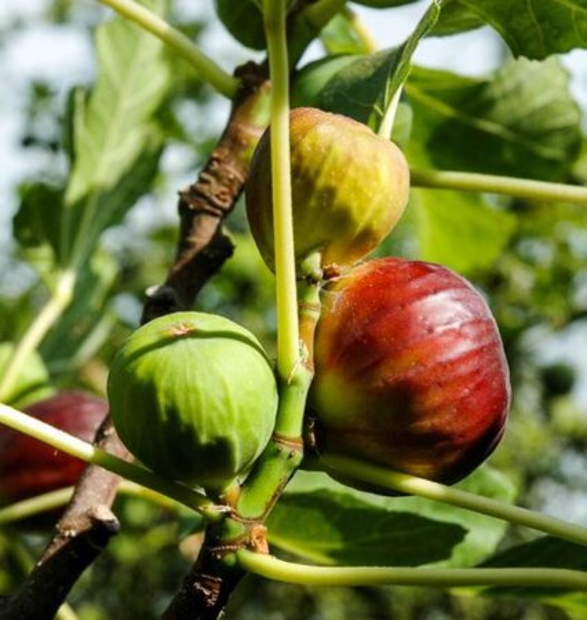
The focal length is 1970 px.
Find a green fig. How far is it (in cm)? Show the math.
Location: (193, 398)
Opposite edges: (150, 321), (237, 476)
Size in pixels = sqrt((237 - 150)^2 + (476 - 321)^2) = 178 px
Actual size: about 3.8 cm
Distance = focal length * actual size / size in pixels = 1970 * 3.8 / 178 = 42.1 cm
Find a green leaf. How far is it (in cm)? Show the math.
Location: (434, 510)
Opposite edges: (291, 482), (506, 524)
Size in pixels = sqrt((506 - 291)^2 + (524 - 482)^2) = 219 px
Actual size: about 6.6 cm
Distance = focal length * actual size / size in pixels = 1970 * 6.6 / 219 = 59.4 cm
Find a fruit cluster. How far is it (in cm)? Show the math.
Location: (365, 338)
Opposite edges: (128, 445), (451, 272)
Size in pixels = sqrt((451 - 128)^2 + (445 - 272)^2) = 366 px
Actual size: about 8.4 cm
Distance = focal length * actual size / size in pixels = 1970 * 8.4 / 366 = 45.2 cm
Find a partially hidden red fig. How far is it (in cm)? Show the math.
Location: (408, 371)
Opposite edges: (375, 261), (441, 481)
Size in pixels = sqrt((441 - 375)^2 + (481 - 261)^2) = 230 px
Actual size: about 5.3 cm
Distance = focal length * actual size / size in pixels = 1970 * 5.3 / 230 = 45.4 cm
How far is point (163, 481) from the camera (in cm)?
43.5
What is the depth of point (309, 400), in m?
0.460
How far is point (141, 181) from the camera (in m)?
0.700
